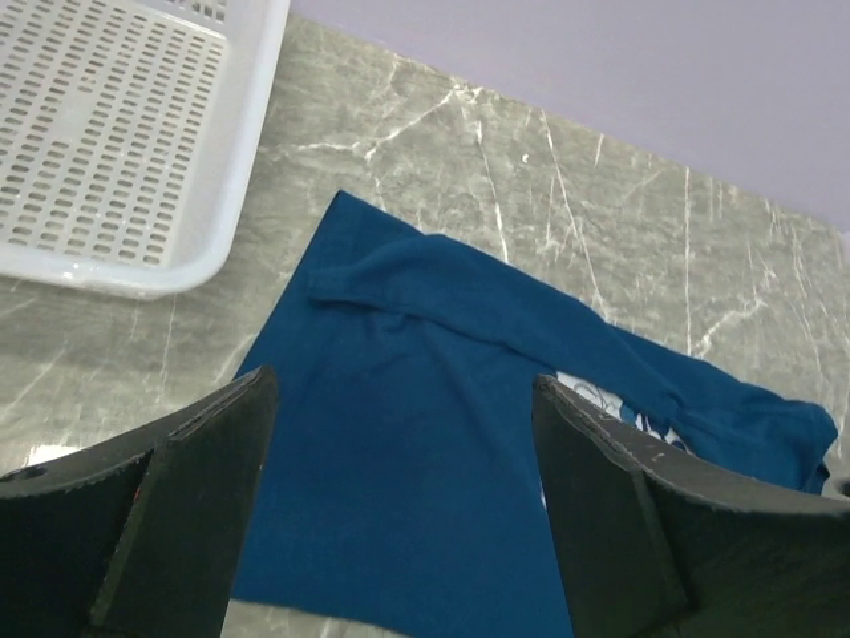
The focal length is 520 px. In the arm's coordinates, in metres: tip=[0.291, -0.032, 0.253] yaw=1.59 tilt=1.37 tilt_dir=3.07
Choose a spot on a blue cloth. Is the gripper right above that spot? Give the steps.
Blue cloth: at (400, 515)
Going straight down, the gripper lands at: (271, 497)
Error right in the picture: about 0.092 m
Error up in the picture: about -0.006 m
Picture right, in the arm's axes = (cos(yaw), sin(yaw)) = (cos(1.59), sin(1.59)) = (-0.019, 1.000)
Picture up, in the arm's axes = (-sin(yaw), cos(yaw)) = (-1.000, -0.019)
Move = error right * picture right + error up * picture up = 0.092 * (-0.019, 1.000) + (-0.006) * (-1.000, -0.019) = (0.004, 0.092) m
Goal = tip + move = (0.291, -0.032) + (0.004, 0.092) = (0.295, 0.060) m
Length of the move = sqrt(0.004^2 + 0.092^2) = 0.092 m
Lined up (within 0.02 m)? 0.092 >= 0.02, so no
